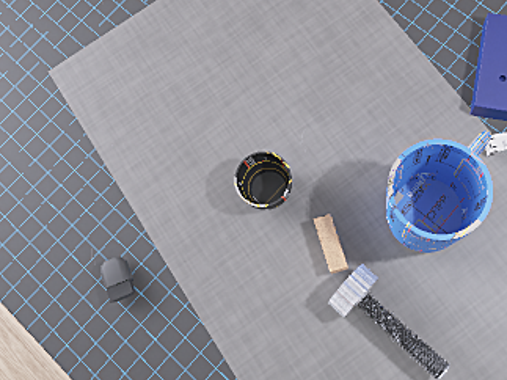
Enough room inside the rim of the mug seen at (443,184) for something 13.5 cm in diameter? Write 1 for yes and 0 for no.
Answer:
0
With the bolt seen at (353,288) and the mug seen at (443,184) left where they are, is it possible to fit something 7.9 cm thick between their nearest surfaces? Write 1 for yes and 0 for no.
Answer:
0
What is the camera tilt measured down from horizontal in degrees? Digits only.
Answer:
74
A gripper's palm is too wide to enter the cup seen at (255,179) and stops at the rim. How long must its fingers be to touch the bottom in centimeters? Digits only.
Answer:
4.1
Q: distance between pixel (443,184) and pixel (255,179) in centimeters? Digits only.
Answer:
18.7
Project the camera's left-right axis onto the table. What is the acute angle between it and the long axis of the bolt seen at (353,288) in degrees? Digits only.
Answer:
44
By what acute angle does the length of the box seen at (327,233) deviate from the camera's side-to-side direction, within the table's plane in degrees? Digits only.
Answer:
74
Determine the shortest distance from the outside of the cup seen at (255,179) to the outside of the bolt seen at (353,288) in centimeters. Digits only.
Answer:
9.3
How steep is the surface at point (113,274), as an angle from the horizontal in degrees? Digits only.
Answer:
1
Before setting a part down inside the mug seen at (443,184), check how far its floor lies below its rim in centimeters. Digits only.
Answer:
10.0
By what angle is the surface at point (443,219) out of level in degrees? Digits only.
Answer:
0
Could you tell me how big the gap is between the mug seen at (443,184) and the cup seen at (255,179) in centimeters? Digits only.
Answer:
9.0
